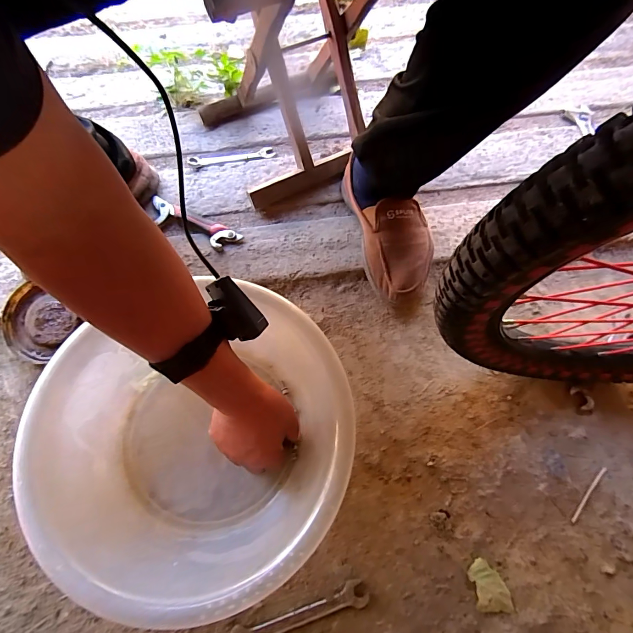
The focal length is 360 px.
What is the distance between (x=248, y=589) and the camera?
31.8cm

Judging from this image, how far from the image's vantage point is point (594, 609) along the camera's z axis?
1.305 ft

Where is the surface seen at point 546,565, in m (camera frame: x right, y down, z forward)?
(0.263, 0.286, 0.417)

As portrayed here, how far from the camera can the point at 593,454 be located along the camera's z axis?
0.471m

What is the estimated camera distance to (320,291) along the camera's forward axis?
1.794 feet

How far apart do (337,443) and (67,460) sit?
29.3 centimetres

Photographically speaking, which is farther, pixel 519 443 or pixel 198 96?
pixel 198 96

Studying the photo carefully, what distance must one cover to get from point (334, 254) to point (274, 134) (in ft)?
0.948

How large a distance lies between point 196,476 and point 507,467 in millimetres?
395

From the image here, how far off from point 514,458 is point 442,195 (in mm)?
424

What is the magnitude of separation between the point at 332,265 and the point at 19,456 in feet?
1.447

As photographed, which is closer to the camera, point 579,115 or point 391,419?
point 391,419

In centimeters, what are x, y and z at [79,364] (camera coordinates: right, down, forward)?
(-27.4, 5.6, 41.1)

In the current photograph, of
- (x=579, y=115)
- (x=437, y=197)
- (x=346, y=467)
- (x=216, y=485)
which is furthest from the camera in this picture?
(x=579, y=115)

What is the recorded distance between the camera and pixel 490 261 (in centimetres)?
23.6

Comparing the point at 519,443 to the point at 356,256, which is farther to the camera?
the point at 356,256

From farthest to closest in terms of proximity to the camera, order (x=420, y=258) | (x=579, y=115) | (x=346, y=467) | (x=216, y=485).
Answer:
(x=579, y=115), (x=420, y=258), (x=216, y=485), (x=346, y=467)

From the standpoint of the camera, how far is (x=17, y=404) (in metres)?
0.488

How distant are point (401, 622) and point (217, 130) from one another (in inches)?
31.43

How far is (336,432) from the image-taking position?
0.381 metres

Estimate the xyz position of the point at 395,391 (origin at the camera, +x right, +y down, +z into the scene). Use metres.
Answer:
(0.108, 0.103, 0.499)

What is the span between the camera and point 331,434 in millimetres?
391

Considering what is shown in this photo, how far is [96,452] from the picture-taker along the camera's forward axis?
42.3 cm
